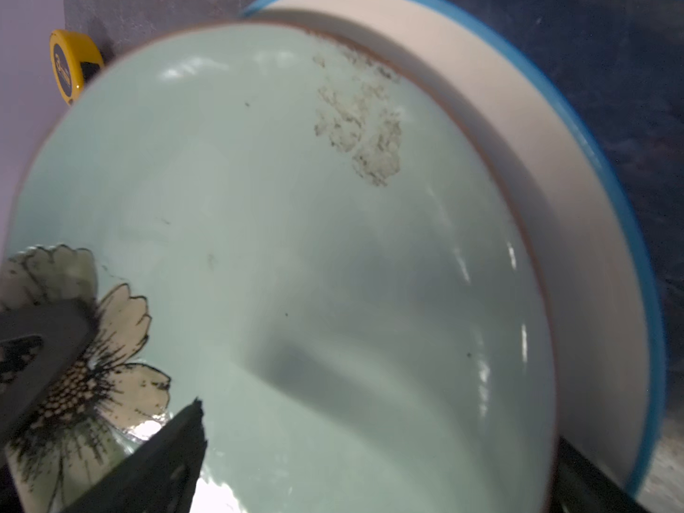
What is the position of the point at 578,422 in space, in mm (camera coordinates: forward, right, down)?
(74, 55, 36)

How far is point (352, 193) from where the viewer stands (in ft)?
0.298

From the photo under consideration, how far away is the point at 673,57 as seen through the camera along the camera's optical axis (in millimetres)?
74

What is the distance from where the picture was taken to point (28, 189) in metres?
0.127

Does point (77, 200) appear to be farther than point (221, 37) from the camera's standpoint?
Yes

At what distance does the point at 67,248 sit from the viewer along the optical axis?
0.432 feet

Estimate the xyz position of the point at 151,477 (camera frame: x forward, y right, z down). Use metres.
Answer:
(0.075, -0.042, 0.046)

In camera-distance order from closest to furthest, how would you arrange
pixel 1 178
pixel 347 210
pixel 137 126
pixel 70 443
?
pixel 347 210 < pixel 137 126 < pixel 70 443 < pixel 1 178

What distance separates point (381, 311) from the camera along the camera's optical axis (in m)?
0.092

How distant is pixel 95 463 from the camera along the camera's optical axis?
13.4 cm

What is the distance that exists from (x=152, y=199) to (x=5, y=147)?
401 mm

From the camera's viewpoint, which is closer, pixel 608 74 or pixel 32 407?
pixel 608 74

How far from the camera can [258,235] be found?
108 millimetres

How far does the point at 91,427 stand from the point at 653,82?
0.219 m

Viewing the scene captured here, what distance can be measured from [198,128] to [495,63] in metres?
0.093

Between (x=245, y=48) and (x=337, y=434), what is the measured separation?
4.52 inches

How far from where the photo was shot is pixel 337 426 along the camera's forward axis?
103mm

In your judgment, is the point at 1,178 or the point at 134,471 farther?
the point at 1,178

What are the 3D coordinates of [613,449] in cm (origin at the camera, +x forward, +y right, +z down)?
(7.0, 6.1, 4.0)

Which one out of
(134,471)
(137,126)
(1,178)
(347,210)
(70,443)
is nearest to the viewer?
(134,471)

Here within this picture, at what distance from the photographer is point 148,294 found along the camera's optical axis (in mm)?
129

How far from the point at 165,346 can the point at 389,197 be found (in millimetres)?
105

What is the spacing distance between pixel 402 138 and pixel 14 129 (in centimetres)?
48.2
